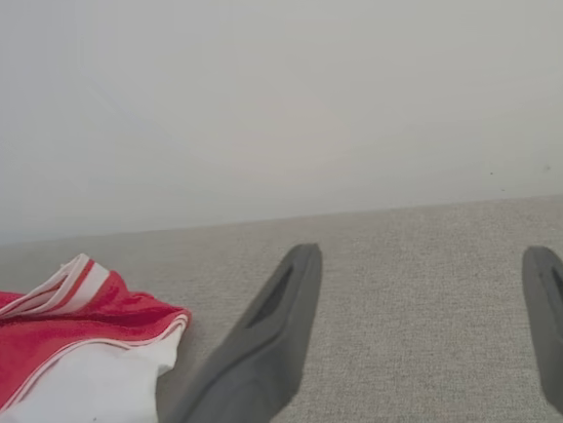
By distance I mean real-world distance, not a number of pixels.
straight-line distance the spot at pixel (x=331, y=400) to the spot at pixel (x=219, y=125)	15.4 inches.
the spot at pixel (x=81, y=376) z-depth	10.8 inches.
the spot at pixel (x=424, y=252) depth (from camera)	13.4 inches.
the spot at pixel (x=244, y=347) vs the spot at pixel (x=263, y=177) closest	The spot at pixel (x=244, y=347).
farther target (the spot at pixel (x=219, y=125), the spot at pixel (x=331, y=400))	The spot at pixel (x=219, y=125).
